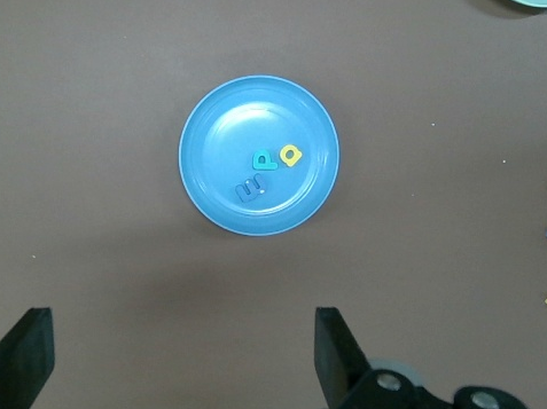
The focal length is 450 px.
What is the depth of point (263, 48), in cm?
56.3
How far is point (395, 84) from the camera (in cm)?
57.0
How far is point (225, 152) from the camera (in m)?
0.559
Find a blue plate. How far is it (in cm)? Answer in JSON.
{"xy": [236, 133], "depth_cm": 55.8}
